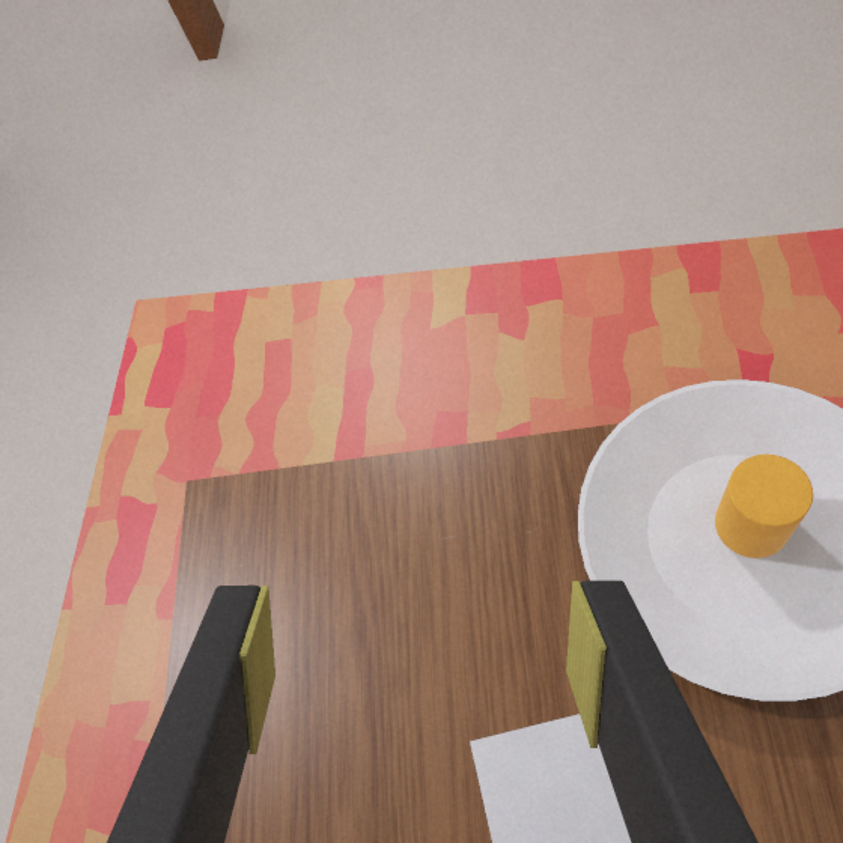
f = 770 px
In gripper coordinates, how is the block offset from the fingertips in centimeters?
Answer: Right by 5.9 cm / down by 19.2 cm / forward by 16.2 cm.
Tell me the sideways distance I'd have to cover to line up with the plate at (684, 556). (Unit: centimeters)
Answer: Right by 14.6 cm.
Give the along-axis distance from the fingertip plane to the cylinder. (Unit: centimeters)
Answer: About 22.6 cm.
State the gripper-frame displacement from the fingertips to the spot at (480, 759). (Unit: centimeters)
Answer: Right by 3.1 cm / down by 18.9 cm / forward by 17.5 cm.
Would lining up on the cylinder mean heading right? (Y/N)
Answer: Y.
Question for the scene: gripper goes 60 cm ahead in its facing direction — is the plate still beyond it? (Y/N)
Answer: N.
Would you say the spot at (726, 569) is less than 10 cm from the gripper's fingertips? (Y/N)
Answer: N.
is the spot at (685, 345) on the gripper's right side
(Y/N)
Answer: Y.
